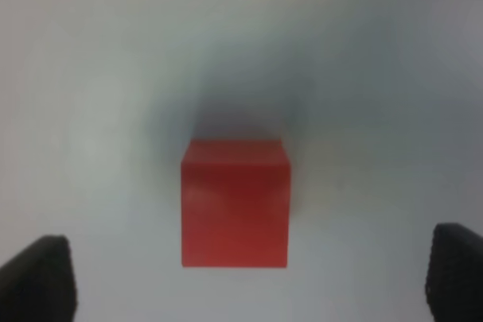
How much further along its pointing direction must the tool tip go to reach the level of the red block at (234, 180) in cm? Round it. Just the number. 5
Is the gripper lined up with the red block at (234, 180) to within 2 cm? Yes
